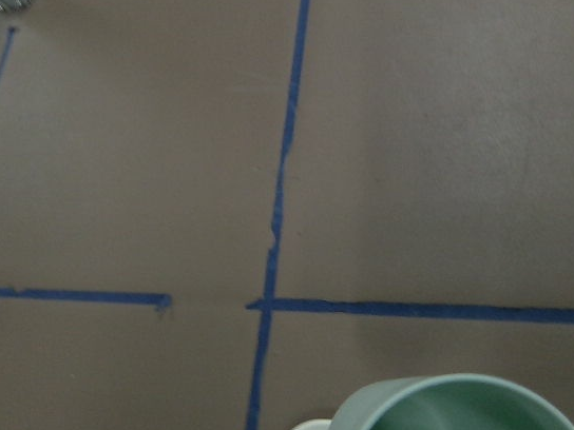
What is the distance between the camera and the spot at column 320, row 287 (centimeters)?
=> 36.8 centimeters
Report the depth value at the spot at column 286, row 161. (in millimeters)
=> 414 millimeters
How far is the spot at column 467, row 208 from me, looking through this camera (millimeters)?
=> 350 millimeters
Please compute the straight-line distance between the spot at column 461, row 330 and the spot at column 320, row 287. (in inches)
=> 4.1 inches
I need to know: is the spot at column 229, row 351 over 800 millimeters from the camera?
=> no
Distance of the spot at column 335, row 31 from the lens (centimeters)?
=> 44.2 centimeters
